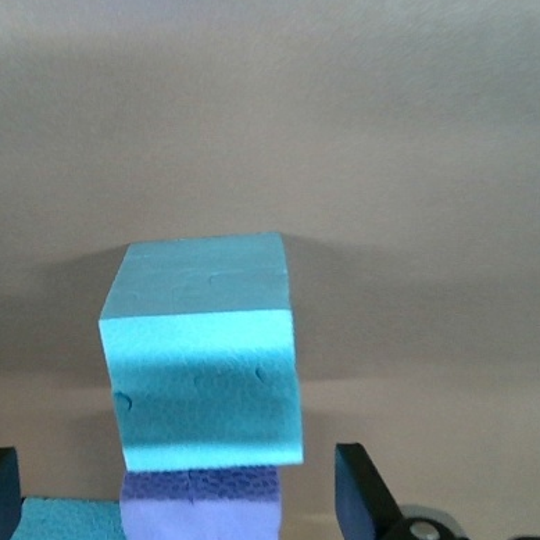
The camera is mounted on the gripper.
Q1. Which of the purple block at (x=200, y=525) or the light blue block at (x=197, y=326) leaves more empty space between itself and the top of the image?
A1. the purple block

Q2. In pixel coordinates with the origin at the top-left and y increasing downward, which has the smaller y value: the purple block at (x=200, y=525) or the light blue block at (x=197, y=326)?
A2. the light blue block

